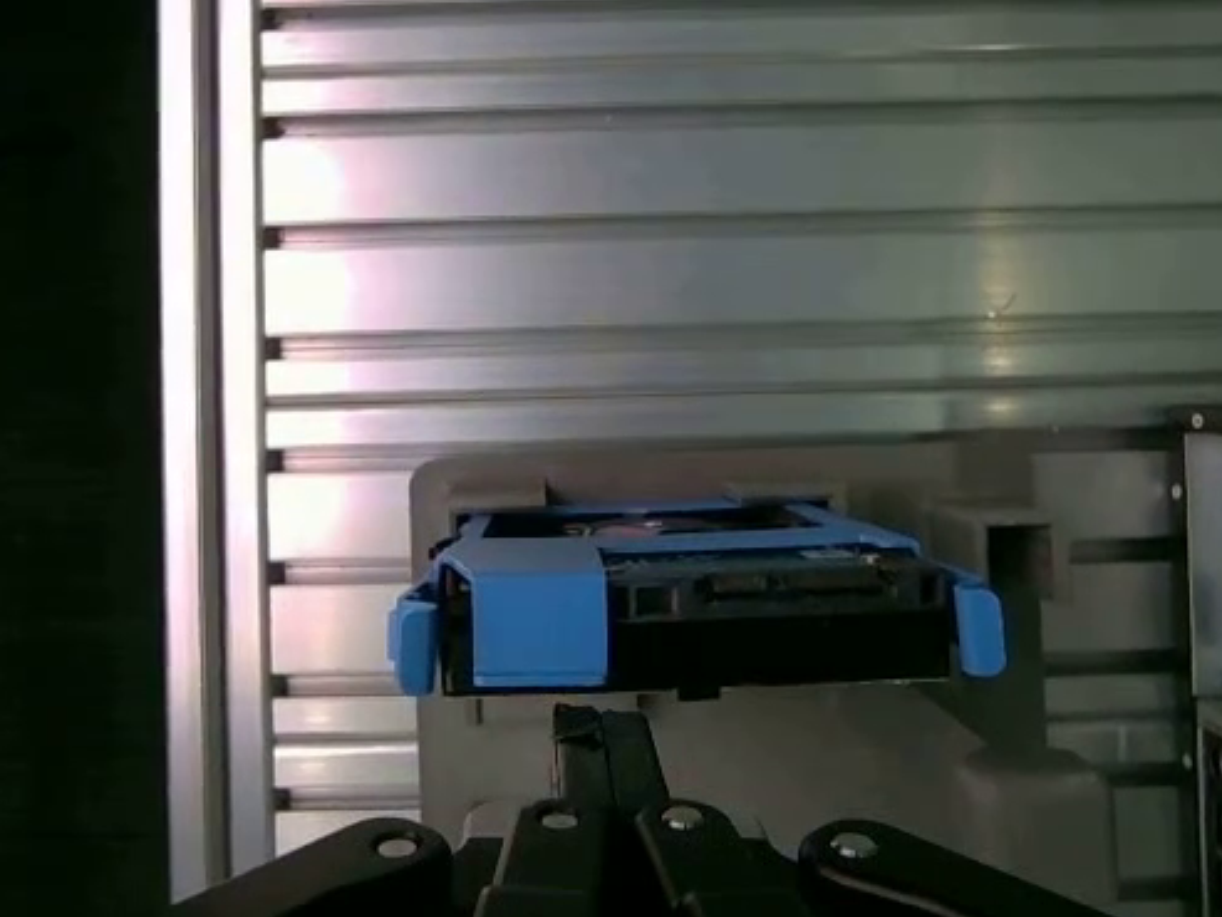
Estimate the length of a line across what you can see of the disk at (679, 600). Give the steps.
Physical size ≈ 11.4 cm
Opposite edges: (391, 612), (990, 588)
Size in the image = √((990 - 391)² + (612 - 588)²) = 599 px
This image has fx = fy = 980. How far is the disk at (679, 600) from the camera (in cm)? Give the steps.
Depth = focal length × physical size / size in the image = 980 × 11.4 / 599 = 18.7 cm
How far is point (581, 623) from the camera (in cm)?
18.8
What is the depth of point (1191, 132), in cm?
35.1
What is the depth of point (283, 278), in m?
0.349
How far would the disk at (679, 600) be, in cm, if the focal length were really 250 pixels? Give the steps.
Depth = focal length × physical size / size in the image = 250 × 11.4 / 599 = 4.8 cm
